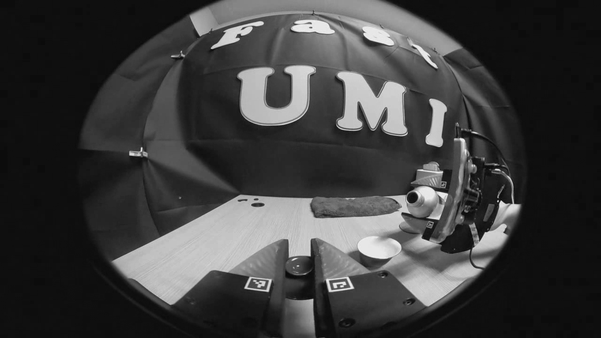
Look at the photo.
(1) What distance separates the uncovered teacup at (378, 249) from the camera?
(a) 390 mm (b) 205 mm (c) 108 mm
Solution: (b) 205 mm
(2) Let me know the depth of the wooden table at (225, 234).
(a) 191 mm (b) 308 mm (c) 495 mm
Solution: (b) 308 mm
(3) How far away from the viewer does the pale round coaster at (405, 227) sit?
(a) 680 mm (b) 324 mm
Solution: (b) 324 mm
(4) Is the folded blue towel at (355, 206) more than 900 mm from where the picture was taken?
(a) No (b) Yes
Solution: (a) No
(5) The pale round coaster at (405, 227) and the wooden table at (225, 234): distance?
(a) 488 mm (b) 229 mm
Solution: (a) 488 mm
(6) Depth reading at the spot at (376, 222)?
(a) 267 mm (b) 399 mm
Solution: (b) 399 mm
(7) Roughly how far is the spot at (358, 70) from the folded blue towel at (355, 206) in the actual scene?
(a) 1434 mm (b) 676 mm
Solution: (b) 676 mm
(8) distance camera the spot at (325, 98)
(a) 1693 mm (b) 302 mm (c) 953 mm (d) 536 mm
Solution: (d) 536 mm
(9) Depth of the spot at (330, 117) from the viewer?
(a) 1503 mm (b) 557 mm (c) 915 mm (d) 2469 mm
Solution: (b) 557 mm
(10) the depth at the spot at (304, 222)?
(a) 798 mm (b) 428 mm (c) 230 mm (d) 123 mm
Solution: (b) 428 mm
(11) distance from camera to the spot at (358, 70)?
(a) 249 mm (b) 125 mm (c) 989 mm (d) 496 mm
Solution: (d) 496 mm
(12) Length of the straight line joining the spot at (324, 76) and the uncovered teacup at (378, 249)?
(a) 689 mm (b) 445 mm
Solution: (a) 689 mm
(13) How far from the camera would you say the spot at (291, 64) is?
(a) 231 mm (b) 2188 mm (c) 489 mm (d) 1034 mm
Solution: (c) 489 mm
